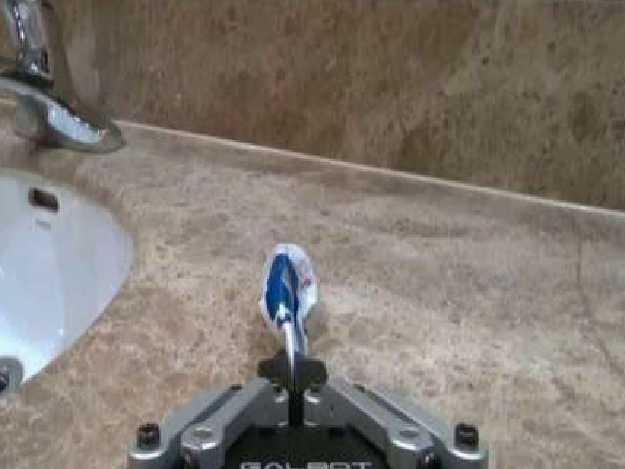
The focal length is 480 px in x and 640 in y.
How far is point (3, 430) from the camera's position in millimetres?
204

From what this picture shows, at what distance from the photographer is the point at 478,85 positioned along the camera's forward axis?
1.344ft

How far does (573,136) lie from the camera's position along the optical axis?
1.301ft

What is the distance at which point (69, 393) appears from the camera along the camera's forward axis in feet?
0.736

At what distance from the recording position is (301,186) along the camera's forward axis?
42.8cm

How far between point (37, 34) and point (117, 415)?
360 mm

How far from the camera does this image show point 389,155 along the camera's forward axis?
0.451 meters

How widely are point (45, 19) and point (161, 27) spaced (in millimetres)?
115

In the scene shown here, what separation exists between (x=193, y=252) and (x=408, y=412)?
0.221 meters

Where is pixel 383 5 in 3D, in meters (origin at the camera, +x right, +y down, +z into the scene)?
(0.061, -0.149, 0.419)

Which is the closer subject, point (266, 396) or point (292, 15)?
point (266, 396)

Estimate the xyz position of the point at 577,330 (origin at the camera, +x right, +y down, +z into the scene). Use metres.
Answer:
(0.149, 0.041, 0.287)

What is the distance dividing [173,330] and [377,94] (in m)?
0.261

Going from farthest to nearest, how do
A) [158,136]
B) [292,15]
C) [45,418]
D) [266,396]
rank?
[158,136] > [292,15] > [45,418] > [266,396]

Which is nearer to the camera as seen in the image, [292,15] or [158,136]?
[292,15]

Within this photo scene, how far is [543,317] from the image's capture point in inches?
11.61

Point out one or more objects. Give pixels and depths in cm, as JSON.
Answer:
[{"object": "tube", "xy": [284, 281], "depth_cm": 24.2}]

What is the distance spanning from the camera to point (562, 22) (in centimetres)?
38.0
